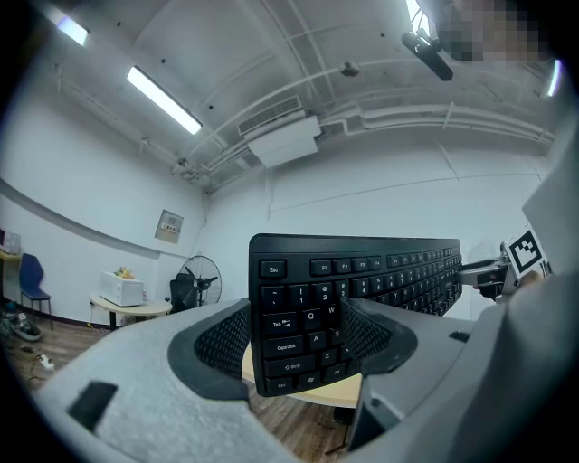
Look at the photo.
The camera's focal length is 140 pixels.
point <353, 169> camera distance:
161.7 cm
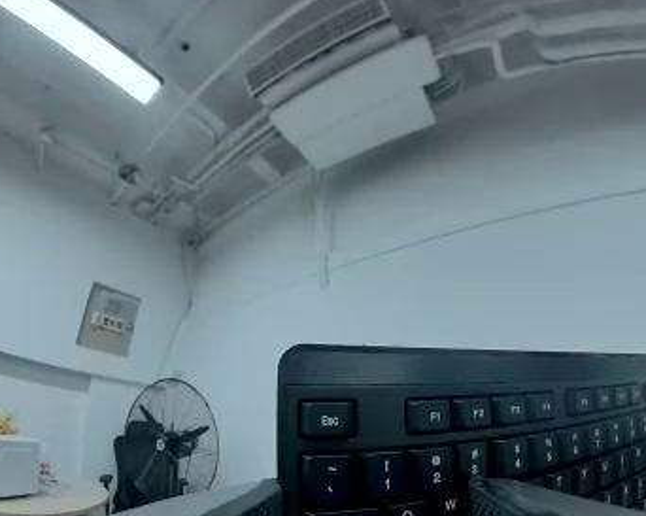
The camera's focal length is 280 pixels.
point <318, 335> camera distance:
157.4 cm
